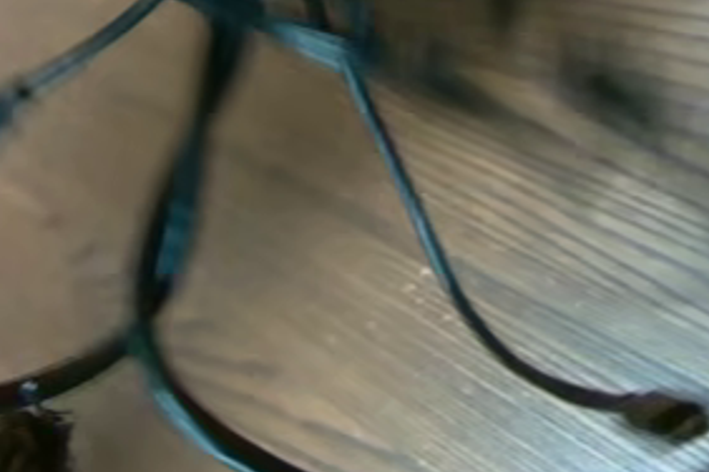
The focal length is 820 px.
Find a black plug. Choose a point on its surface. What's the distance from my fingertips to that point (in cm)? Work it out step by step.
Where the fingertips would meet: at (405, 458), depth ~ 9.5 cm
Black plug: at (662, 415), depth ~ 27.3 cm
Forward = object depth - fingertip depth = 27.3 - 9.5 = 17.8 cm
Right of the fingertips ~ 8.6 cm
Down from the fingertips ~ 5.1 cm
Straight-line distance = sqrt(forward**2 + right**2 + down**2) = sqrt(17.8**2 + 8.6**2 + 5.1**2) = 20.4 cm
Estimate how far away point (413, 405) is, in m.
0.333
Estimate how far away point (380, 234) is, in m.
0.335
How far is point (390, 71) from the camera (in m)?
0.324
